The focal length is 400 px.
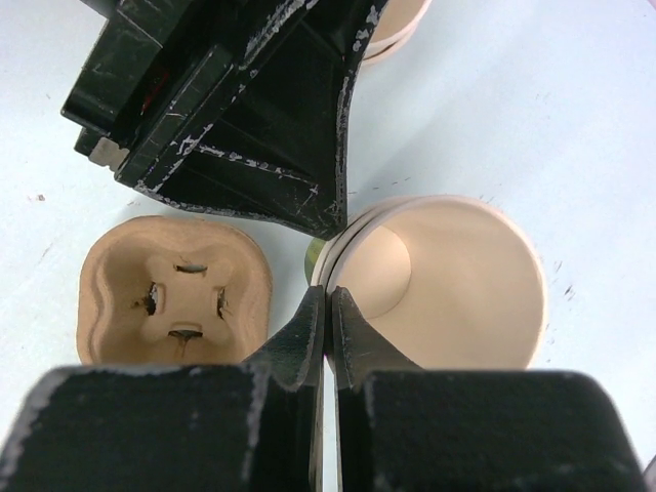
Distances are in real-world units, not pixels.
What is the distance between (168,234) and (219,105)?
0.491 ft

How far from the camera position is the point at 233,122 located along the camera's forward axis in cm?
11.4

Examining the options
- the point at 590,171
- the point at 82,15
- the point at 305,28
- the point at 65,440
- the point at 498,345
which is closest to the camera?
the point at 65,440

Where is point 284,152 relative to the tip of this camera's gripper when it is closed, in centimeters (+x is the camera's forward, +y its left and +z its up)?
(-2.5, 1.4, 4.7)

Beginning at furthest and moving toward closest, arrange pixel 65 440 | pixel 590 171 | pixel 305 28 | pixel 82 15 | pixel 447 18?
pixel 590 171
pixel 447 18
pixel 82 15
pixel 305 28
pixel 65 440

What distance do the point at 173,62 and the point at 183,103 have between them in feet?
0.04

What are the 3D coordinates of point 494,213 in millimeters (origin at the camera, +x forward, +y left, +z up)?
(147, -59, 13)

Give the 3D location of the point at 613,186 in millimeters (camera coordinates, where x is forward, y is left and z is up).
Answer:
(338, -240, 54)

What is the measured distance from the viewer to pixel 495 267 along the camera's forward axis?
16.9 cm

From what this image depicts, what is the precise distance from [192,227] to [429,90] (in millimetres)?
206

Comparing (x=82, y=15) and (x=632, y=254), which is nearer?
(x=82, y=15)

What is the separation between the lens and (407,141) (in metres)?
0.30

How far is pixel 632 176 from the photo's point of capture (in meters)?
0.34

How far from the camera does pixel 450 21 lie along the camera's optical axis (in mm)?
309

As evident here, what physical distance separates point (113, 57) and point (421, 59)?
27.0cm

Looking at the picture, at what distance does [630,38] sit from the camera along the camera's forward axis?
0.34 metres

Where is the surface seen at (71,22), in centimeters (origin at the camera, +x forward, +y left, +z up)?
(26.5, 17.5, 15.2)

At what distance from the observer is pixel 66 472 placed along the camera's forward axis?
0.03 m

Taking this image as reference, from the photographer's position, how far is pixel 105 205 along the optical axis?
27.2cm

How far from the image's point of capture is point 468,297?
0.19 meters

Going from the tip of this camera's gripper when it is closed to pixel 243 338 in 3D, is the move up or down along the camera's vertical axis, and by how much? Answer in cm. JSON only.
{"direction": "down", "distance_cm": 3.7}

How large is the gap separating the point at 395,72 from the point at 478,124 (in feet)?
0.25

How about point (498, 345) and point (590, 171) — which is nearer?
point (498, 345)

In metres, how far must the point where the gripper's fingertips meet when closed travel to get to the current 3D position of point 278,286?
0.15

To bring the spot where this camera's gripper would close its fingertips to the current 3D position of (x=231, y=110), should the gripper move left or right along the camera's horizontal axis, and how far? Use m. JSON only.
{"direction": "left", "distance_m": 0.027}

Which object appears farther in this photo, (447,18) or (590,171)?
(590,171)

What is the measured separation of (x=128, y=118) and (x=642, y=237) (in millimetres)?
404
